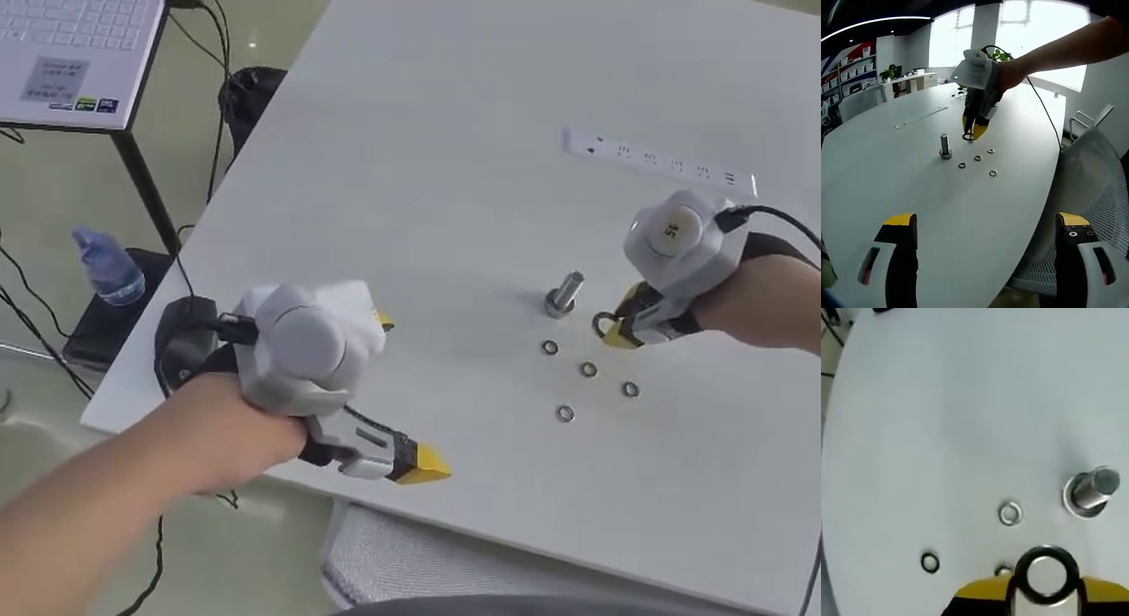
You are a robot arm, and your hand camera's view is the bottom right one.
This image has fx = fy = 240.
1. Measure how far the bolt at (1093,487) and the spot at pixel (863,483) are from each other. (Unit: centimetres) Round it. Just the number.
22
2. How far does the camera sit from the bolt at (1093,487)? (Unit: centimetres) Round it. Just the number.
12
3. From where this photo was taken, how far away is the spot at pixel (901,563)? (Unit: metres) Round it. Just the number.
0.20
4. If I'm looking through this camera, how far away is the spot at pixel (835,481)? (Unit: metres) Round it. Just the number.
0.24
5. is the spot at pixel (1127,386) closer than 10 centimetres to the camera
no
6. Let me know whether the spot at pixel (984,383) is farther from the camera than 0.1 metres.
yes
